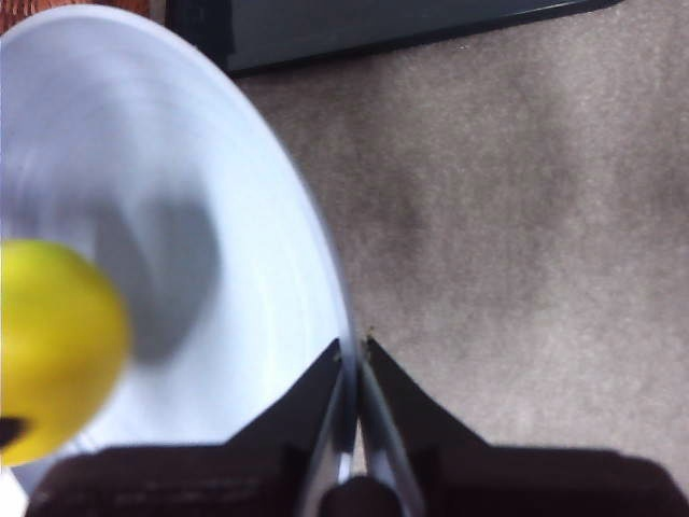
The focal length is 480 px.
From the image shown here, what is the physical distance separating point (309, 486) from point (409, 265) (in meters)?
0.155

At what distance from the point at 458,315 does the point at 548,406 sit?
0.050 meters

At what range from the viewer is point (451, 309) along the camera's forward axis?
21.3cm

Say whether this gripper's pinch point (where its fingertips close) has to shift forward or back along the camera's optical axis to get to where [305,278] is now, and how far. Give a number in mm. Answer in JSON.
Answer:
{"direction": "forward", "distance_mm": 22}

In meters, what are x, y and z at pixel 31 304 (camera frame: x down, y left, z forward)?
(0.014, 0.097, 0.147)

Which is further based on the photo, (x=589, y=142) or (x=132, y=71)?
(x=589, y=142)

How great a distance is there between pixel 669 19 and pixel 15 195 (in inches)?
9.91

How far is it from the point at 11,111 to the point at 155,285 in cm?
7.8

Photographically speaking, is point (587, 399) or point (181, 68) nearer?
point (181, 68)

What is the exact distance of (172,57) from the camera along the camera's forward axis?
0.137 metres

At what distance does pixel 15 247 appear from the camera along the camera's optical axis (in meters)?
0.160

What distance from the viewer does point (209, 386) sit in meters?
0.176

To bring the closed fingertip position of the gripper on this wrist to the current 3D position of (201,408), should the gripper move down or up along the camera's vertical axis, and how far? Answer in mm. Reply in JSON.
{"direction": "down", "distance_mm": 26}

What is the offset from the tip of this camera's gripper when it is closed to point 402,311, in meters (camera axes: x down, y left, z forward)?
(-0.004, -0.022, 0.102)

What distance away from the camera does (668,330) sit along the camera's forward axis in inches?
6.74

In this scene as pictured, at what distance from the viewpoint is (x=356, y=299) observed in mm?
239

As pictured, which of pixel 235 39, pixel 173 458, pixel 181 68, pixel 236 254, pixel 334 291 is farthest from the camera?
pixel 235 39

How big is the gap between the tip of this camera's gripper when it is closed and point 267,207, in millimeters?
58

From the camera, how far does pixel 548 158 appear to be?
193mm

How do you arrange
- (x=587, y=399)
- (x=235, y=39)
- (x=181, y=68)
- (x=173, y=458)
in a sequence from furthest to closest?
(x=235, y=39)
(x=587, y=399)
(x=181, y=68)
(x=173, y=458)

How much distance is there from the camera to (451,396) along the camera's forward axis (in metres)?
0.213

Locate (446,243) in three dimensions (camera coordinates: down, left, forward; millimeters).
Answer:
(-6, -41, 214)

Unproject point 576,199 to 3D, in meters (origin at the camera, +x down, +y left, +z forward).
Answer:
(-0.022, -0.086, 0.187)

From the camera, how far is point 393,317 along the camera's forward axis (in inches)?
8.96

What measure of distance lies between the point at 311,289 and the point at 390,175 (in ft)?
0.336

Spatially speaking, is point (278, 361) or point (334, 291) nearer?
point (334, 291)

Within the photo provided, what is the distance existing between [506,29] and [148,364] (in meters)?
0.198
